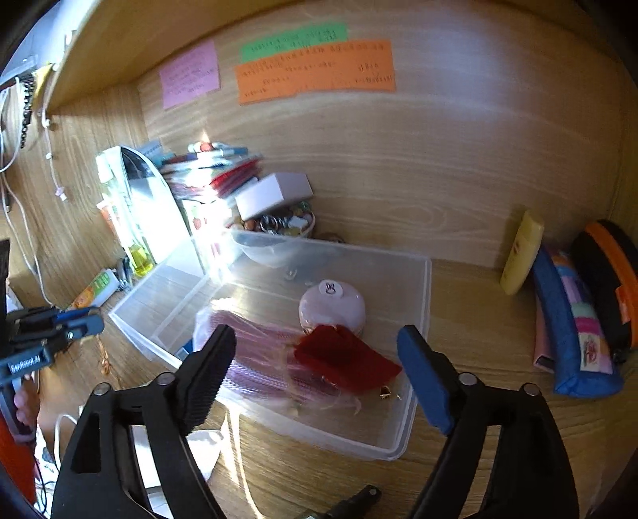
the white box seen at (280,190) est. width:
1.5 inches
